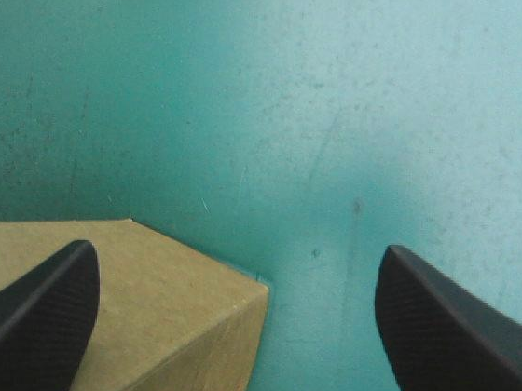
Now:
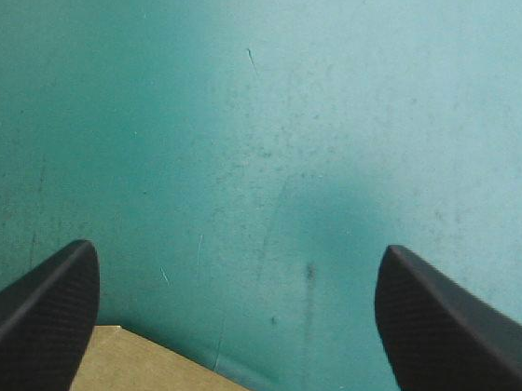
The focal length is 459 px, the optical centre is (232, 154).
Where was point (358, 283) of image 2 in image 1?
[409, 221]
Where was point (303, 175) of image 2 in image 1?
[356, 107]
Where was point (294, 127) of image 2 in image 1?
[349, 56]
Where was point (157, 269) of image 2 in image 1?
[198, 200]
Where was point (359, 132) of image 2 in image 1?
[421, 62]
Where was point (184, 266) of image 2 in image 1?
[225, 198]
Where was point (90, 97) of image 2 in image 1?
[137, 23]
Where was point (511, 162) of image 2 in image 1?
out of view
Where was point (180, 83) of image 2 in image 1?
[230, 9]
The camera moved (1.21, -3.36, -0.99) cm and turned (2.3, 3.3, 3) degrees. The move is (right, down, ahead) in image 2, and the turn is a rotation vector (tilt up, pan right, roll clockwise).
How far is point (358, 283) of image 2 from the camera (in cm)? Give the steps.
Match in image 1: (409, 221)
Lens distortion: small
With the camera's turn undone = (409, 221) rotated by (-2.3, -3.3, -3) degrees = (384, 230)
Shift in y = 230 − 283 = -53 px
Pixels from centre = 230 − 154 = 76 px
Depth = (focal length × move down − pixels from centre × move ahead) ÷ shift = (459 × (-3.36) − 76 × (-0.99)) ÷ (-53) = (-1542.24 − (-75.24)) ÷ (-53) = -1467 ÷ (-53) = 27.7 cm
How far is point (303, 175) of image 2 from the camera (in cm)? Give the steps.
Match in image 1: (356, 107)
Lens distortion: small
With the camera's turn undone = (356, 107) rotated by (-2.3, -3.3, -3) degrees = (326, 120)
Shift in y = 120 − 175 = -55 px
Pixels from centre = 120 − 154 = -34 px
Depth = (focal length × move down − pixels from centre × move ahead) ÷ shift = (459 × (-3.36) − (-34) × (-0.99)) ÷ (-55) = (-1542.24 − 33.66) ÷ (-55) = -1575.9 ÷ (-55) = 28.7 cm
